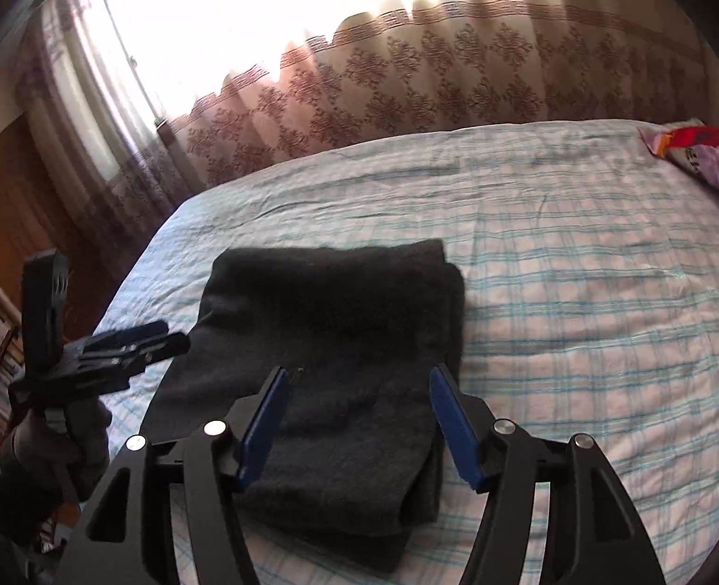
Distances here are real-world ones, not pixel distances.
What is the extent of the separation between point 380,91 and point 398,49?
0.178 meters

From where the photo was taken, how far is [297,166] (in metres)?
0.616

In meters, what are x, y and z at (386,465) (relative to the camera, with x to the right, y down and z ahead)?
(0.015, 0.095, 0.138)

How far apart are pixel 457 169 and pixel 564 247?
0.761 feet

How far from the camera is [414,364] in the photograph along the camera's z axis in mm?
176

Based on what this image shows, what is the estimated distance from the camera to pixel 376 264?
0.700 feet

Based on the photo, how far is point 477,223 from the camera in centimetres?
31.1

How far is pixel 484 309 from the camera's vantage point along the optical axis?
23.4 centimetres

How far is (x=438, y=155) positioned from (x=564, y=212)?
249 mm

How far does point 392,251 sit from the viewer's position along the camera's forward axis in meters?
0.219

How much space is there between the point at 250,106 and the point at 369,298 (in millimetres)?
920

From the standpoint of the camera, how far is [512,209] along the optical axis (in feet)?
1.005

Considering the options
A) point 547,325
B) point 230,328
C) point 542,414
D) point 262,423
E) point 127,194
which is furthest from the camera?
point 127,194

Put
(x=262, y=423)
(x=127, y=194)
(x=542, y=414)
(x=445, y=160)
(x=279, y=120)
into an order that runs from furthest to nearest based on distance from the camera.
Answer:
(x=127, y=194)
(x=279, y=120)
(x=445, y=160)
(x=542, y=414)
(x=262, y=423)

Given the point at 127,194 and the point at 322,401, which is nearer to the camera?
the point at 322,401

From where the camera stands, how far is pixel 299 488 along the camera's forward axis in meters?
0.135

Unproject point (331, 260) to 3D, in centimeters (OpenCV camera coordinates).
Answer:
(-2.2, -2.6, 22.8)

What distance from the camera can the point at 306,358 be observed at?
0.687 feet

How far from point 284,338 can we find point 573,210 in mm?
342

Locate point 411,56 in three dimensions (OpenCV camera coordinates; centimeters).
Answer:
(13.3, -60.5, 55.1)

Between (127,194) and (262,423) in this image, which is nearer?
(262,423)

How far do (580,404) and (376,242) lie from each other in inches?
11.17

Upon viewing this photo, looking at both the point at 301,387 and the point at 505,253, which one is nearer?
the point at 301,387
